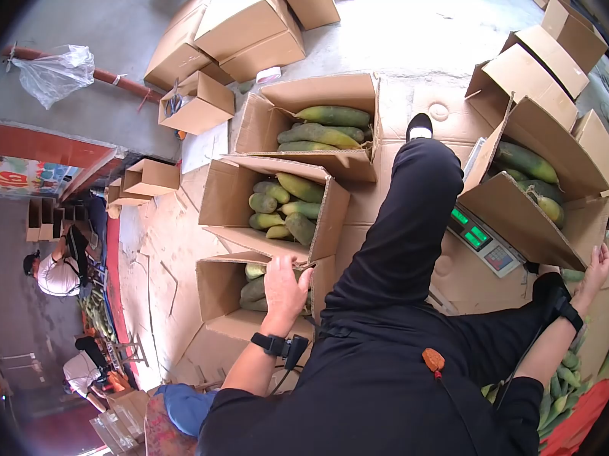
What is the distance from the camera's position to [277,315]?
391mm

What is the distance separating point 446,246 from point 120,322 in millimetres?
2617

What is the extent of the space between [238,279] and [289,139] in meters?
0.491

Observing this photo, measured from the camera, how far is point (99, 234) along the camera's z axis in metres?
1.815

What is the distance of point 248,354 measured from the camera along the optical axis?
348 millimetres

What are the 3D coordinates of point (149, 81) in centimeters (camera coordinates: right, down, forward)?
(-79.0, -73.5, 81.8)

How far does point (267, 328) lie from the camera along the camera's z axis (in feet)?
1.252

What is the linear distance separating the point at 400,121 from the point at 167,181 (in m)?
1.089

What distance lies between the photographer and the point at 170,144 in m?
1.094

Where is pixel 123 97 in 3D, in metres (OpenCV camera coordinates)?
(-0.952, -0.675, 0.800)

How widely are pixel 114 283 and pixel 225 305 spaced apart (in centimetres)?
187.6

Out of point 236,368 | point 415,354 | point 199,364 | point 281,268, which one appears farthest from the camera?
point 199,364

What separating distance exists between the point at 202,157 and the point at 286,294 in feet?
3.074

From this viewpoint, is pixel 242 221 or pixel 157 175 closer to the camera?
pixel 242 221

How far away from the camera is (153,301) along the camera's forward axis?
1.287 m

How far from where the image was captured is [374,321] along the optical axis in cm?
34.9

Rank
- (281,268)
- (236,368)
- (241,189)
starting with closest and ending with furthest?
(236,368) < (281,268) < (241,189)

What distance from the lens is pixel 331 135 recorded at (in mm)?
599

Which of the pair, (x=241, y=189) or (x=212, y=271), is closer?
(x=212, y=271)

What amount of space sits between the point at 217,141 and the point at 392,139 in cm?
79.5

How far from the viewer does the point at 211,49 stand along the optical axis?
73.4 centimetres

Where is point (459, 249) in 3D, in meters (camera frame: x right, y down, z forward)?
(0.485, 0.068, 0.616)

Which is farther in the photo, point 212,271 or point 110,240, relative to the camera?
point 110,240
